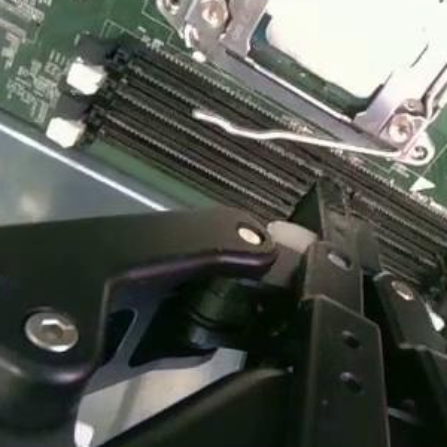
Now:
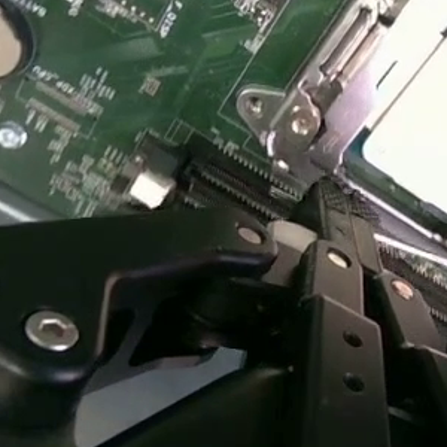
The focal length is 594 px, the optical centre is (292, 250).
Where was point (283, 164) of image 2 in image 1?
[201, 55]
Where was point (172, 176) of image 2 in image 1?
[101, 65]
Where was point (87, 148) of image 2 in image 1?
[34, 53]
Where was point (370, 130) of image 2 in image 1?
[270, 16]
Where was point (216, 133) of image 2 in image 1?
[143, 31]
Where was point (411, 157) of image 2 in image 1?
[310, 39]
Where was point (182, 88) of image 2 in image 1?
out of view
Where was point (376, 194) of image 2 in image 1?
[287, 80]
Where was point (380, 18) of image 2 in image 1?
out of view
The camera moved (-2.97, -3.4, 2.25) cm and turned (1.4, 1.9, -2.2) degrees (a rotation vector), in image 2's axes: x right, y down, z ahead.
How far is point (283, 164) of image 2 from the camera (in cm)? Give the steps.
Same point in image 1: (201, 55)
Lens distortion: small
Corrected for the turn = (201, 55) rotated by (-1.4, -1.9, 2.2) degrees = (189, 66)
Disparity in y = 66 − 164 = -98 px
Pixels from centre = 66 − 250 = -184 px
Depth = (focal length × move down − pixels from centre × move ahead) / disparity = (594 × (-3.4) − (-184) × 2.25) / (-98) = (-2019.6 − (-414)) / (-98) = -1605.6 / (-98) = 16.4 cm
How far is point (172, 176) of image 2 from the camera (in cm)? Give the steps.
Same point in image 1: (101, 65)
Lens distortion: small
Corrected for the turn = (101, 65) rotated by (-1.4, -1.9, 2.2) degrees = (88, 71)
Disparity in y = 71 − 176 = -105 px
Pixels from centre = 71 − 250 = -179 px
Depth = (focal length × move down − pixels from centre × move ahead) / disparity = (594 × (-3.4) − (-179) × 2.25) / (-105) = (-2019.6 − (-402.75)) / (-105) = -1616.85 / (-105) = 15.4 cm
